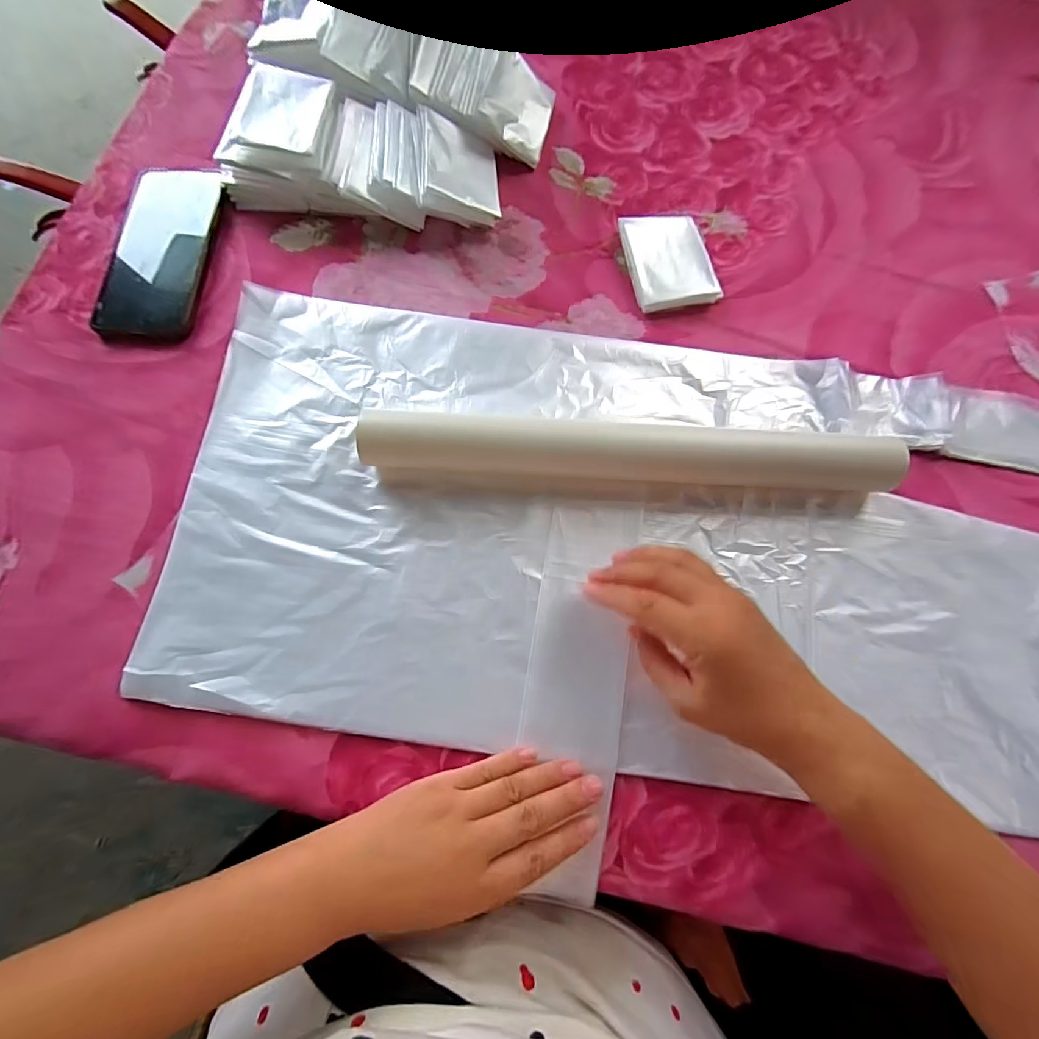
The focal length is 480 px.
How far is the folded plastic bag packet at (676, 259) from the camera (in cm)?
39.1
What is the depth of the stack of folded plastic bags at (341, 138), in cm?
39.1
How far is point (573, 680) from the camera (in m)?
0.302
